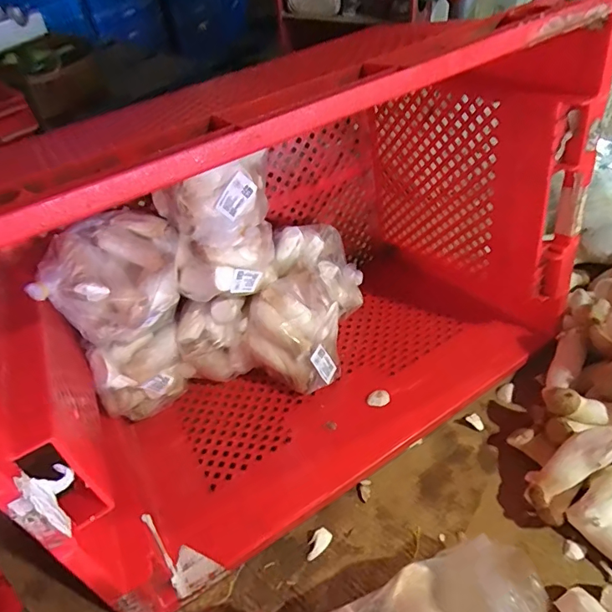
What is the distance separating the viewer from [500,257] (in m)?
0.616

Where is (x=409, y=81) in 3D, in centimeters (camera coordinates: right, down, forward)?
(7.4, -16.2, 33.8)

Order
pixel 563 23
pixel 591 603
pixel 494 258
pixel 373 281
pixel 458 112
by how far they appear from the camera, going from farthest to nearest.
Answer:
1. pixel 373 281
2. pixel 494 258
3. pixel 458 112
4. pixel 591 603
5. pixel 563 23

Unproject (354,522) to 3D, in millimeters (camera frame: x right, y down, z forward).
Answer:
(55, 242, 525)

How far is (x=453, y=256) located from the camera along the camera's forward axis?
68.9 centimetres

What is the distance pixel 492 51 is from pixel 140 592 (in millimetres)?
554

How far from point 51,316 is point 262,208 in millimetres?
257

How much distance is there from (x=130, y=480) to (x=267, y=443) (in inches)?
6.46

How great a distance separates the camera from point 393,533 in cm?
51.2

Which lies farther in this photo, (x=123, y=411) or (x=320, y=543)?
(x=123, y=411)

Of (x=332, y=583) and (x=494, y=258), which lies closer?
(x=332, y=583)

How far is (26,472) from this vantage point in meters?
0.337

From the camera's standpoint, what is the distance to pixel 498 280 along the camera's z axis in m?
0.631

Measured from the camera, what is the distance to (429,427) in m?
0.581

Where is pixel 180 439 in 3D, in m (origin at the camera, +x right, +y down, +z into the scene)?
(-0.166, 0.176, 0.619)

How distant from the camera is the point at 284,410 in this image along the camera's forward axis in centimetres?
62.7

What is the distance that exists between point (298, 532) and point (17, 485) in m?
0.303

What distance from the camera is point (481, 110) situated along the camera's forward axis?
0.532 meters

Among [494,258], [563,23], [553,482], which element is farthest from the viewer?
[494,258]

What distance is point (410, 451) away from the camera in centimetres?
57.6

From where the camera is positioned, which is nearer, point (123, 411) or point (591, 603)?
point (591, 603)

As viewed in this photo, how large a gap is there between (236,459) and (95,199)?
408mm

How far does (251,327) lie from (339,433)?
0.575 feet
